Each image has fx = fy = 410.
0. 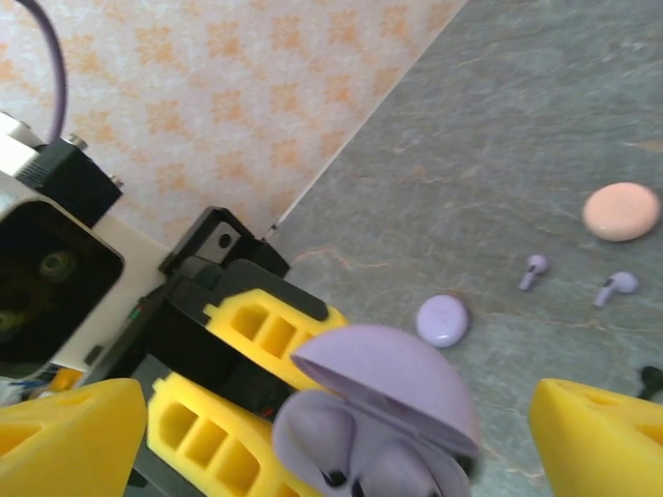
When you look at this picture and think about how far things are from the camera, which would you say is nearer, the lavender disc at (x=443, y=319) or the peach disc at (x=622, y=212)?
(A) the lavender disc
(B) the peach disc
B

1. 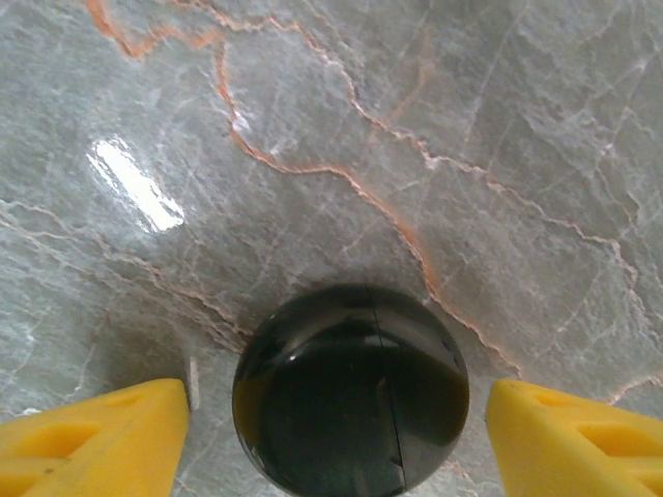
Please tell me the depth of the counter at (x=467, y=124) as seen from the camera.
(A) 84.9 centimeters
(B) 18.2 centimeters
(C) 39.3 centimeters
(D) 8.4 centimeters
D

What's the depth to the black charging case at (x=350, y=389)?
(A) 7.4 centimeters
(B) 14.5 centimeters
A

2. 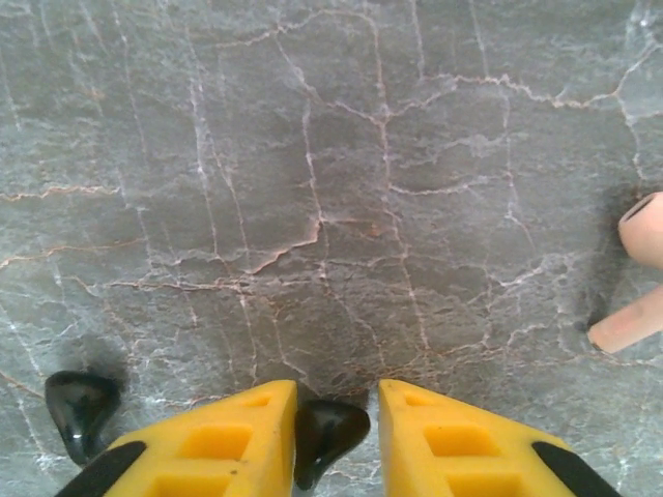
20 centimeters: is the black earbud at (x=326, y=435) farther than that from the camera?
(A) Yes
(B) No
B

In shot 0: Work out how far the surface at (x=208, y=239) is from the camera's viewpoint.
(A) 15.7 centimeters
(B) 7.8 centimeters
A

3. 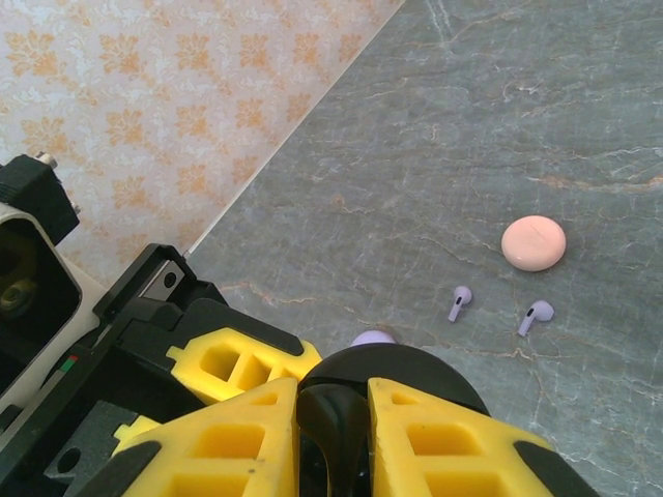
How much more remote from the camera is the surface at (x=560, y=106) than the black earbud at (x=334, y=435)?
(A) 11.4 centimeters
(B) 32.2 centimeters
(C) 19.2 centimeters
B

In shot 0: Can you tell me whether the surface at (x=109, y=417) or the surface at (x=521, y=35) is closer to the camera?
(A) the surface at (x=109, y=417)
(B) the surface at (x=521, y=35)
A

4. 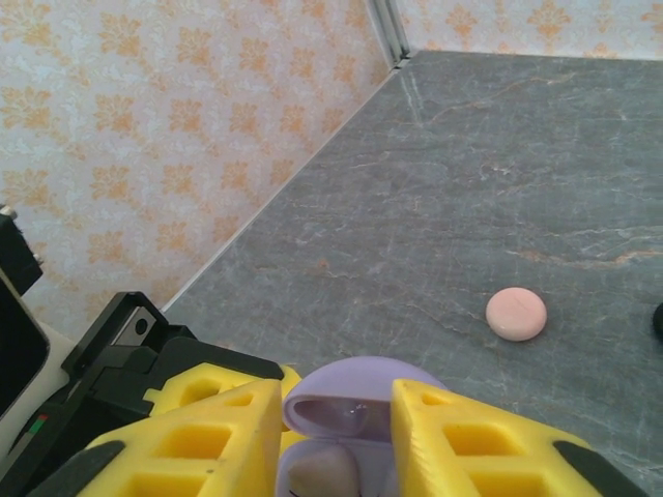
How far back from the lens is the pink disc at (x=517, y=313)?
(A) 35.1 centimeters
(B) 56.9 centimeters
A

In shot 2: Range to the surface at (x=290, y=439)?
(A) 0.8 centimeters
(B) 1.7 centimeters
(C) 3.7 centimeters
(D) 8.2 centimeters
D

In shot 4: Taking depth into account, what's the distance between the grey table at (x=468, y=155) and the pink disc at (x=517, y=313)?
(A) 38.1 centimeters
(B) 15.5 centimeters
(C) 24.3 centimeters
C

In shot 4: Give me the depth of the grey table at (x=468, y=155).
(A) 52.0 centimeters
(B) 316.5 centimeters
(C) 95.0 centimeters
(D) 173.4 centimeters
A

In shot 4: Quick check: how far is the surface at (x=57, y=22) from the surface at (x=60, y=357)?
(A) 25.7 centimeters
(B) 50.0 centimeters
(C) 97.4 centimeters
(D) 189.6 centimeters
B

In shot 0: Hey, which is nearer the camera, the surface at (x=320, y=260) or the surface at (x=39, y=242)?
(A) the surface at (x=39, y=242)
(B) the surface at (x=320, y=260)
A

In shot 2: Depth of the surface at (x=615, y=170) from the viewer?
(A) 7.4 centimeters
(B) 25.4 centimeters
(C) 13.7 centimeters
A

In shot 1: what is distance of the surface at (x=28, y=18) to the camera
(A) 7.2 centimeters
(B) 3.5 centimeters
A

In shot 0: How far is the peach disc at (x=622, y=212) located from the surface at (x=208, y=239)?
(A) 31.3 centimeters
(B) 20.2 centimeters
A

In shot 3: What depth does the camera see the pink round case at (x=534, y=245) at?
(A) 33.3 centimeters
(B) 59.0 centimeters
A

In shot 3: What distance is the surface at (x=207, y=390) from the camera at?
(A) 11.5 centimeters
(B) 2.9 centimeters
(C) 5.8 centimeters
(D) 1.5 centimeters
A

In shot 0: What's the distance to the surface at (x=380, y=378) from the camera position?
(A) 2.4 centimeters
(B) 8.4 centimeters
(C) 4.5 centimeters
B

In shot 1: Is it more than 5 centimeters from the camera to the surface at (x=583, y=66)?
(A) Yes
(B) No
A

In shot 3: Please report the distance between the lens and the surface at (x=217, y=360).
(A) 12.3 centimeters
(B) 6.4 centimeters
A

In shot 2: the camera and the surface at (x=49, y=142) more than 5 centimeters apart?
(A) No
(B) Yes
B

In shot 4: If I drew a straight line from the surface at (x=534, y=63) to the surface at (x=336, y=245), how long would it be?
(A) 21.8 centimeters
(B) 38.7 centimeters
B

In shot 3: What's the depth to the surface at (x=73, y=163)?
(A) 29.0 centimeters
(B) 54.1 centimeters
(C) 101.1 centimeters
B

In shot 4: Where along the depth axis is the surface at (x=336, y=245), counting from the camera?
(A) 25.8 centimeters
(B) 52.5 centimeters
B

